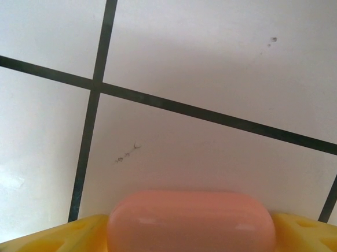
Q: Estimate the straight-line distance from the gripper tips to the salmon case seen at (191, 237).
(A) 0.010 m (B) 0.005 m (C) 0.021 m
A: C
